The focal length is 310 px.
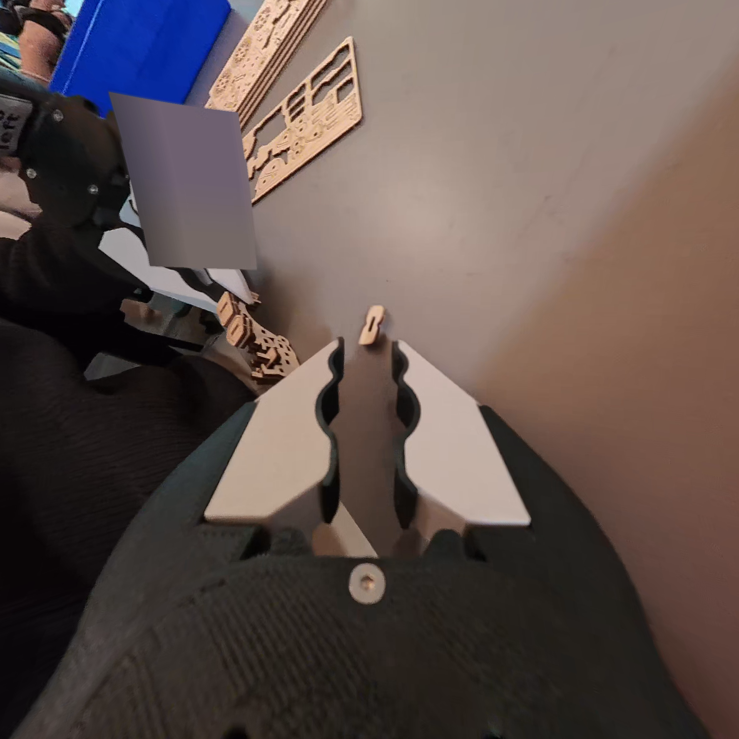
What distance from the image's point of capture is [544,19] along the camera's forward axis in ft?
0.530

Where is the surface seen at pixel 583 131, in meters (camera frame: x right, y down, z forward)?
(0.097, -0.108, 0.141)

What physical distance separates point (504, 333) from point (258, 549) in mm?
128

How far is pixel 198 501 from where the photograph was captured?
0.218ft

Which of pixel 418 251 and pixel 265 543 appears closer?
pixel 265 543

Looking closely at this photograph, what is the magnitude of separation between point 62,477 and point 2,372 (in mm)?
100

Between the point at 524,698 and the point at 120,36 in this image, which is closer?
the point at 524,698

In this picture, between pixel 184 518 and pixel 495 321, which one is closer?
pixel 184 518

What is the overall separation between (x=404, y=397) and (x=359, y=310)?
101 millimetres

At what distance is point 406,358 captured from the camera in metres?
0.118

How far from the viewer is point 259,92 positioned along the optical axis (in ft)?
1.017

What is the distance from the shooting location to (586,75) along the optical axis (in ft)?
0.474

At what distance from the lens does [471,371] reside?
5.83 inches

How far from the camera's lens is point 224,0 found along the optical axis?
15.47 inches

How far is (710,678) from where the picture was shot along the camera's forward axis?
0.092 meters

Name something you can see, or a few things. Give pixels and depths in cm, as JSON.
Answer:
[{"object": "blue box", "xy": [136, 44], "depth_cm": 37.2}]

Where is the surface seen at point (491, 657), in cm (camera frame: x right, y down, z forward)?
(1.7, 3.9, 4.2)

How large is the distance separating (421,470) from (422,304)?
115 millimetres
